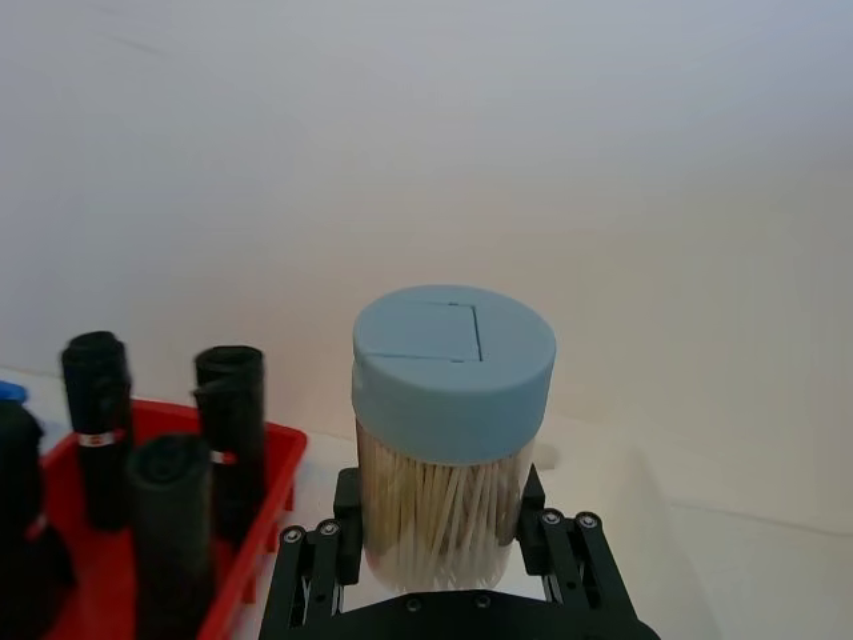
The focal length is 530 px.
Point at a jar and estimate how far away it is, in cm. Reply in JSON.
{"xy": [455, 360], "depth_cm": 10.7}
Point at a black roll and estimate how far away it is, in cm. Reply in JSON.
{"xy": [96, 372], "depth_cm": 35.3}
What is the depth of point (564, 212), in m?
0.45
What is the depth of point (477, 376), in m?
0.10
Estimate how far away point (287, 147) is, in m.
0.45
